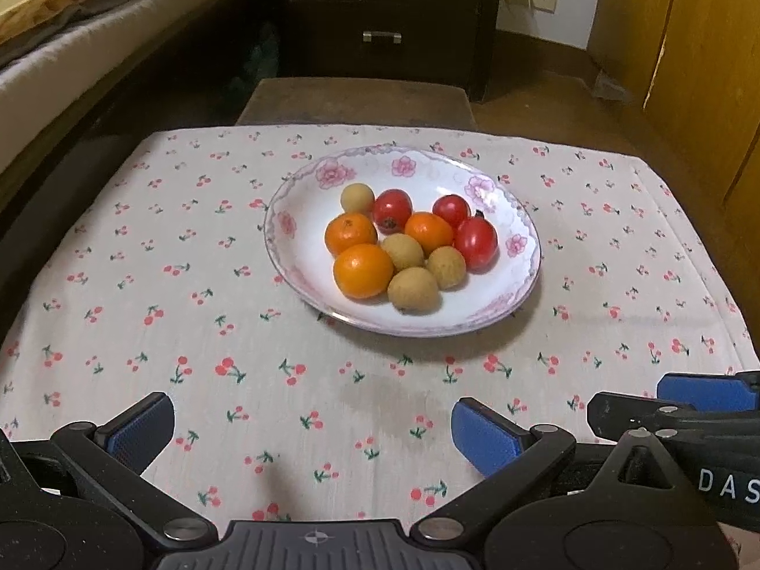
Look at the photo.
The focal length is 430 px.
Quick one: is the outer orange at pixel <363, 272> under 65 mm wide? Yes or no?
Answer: Yes.
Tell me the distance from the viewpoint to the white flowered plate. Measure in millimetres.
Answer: That's 315 mm.
